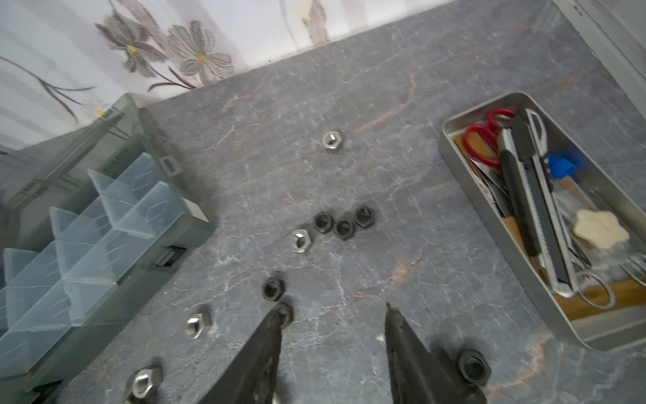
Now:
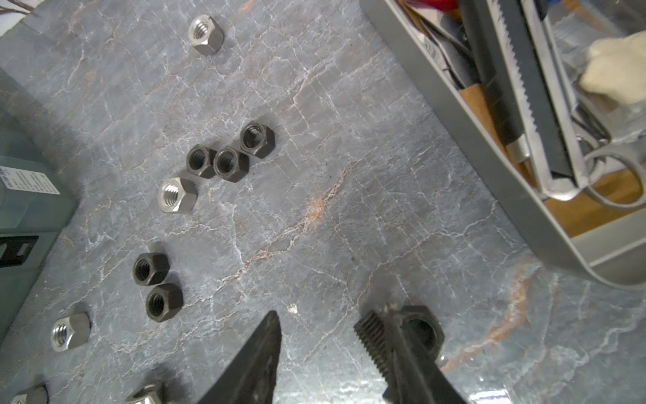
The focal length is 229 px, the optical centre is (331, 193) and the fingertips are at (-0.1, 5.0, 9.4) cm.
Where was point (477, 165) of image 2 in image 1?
[512, 264]
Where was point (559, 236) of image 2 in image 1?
[562, 317]
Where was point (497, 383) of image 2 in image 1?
out of view
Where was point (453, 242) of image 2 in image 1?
[495, 310]
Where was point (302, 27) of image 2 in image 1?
[398, 152]
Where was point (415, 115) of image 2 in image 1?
[472, 224]
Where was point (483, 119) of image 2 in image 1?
[517, 238]
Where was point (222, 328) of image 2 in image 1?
[323, 343]
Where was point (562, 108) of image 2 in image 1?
[563, 243]
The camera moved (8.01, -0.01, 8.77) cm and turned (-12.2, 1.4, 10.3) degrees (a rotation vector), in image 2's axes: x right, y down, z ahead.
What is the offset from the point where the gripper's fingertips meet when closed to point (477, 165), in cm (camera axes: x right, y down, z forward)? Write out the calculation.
Same point in image 1: (512, 264)
Lens distortion: small
Without the rotation = (512, 264) rotated by (12.2, -1.4, -10.3) degrees = (503, 182)
Disparity in x = 503 - 477 = 26 px
Pixels from centre = 503 - 331 = 172 px
Depth = (focal length × move right - pixels from centre × move ahead) / disparity = (229 × 8.01 - 172 × 8.77) / 26 = (1834.29 - 1508.44) / 26 = 325.85 / 26 = 12.5 cm
Right of the camera = (x - centre x) × depth / focal length = (477 - 331) × 12.5 / 229 = 8.0 cm
Down from the camera = (y - centre y) × depth / focal length = (165 - 193) × 12.5 / 229 = -1.5 cm
Offset = (right, down, depth) - fingertips = (8.0, -1.5, 12.5) - (-0.1, 5.0, 9.4) = (8.1, -6.5, 3.1) cm
Between the fingers? no
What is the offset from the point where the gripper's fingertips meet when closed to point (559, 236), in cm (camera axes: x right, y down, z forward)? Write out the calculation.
Same point in image 1: (562, 317)
Lens distortion: small, but non-square pixels can throw off triangulation
Depth by eye ≈ 8.5 cm
Right of the camera = (x - centre x) × depth / focal length = (559 - 331) × 8.5 / 229 = 8.5 cm
Down from the camera = (y - centre y) × depth / focal length = (236 - 193) × 8.5 / 229 = 1.6 cm
Offset = (right, down, depth) - fingertips = (8.5, 1.6, 8.5) - (-0.1, 5.0, 9.4) = (8.6, -3.4, -0.9) cm
Between the fingers? no
